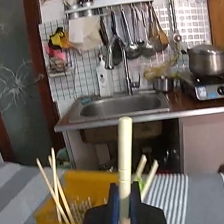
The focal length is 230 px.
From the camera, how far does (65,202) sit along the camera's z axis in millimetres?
355

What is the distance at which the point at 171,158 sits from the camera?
1329 millimetres

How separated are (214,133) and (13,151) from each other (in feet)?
5.328

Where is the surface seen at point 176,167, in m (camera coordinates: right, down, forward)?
(0.369, 0.318, 1.241)

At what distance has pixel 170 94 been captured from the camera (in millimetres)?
1354

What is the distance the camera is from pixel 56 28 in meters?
1.507

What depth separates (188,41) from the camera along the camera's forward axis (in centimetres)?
147.7

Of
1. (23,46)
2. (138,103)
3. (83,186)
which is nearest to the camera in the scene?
(83,186)

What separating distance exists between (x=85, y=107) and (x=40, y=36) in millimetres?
662

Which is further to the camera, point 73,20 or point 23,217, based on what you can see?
point 73,20

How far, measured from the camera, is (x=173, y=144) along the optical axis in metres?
1.198

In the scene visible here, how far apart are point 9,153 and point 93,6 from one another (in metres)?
1.410

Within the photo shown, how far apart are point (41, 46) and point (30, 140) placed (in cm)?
77.8

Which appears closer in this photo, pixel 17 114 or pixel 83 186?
pixel 83 186

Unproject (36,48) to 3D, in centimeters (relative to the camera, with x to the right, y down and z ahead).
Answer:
(-56.4, -47.7, 156.6)

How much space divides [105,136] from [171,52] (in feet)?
2.512

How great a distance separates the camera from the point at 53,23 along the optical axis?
1499 millimetres

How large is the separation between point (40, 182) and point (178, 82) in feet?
3.806

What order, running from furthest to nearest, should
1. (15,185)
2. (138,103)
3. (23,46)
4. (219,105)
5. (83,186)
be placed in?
(23,46) > (138,103) > (219,105) > (15,185) > (83,186)

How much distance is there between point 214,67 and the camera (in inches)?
44.89

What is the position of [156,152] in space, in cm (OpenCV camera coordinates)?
(31.2, 27.7, 153.3)

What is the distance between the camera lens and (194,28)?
4.757ft

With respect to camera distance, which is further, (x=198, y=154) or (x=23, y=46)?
(x=23, y=46)
